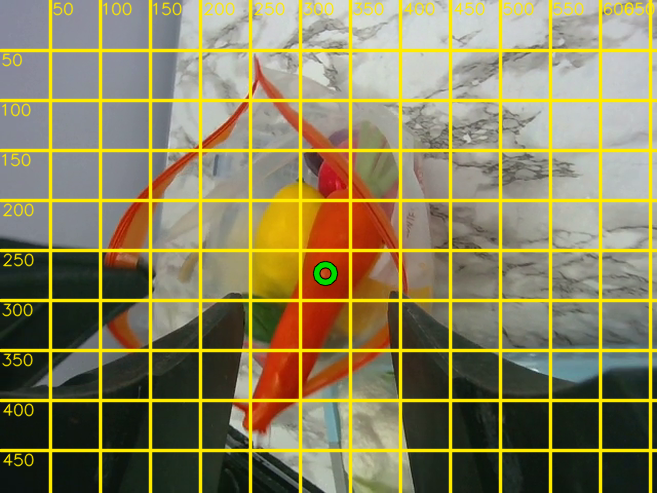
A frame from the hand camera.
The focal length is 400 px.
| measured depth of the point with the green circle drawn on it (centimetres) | 22 |
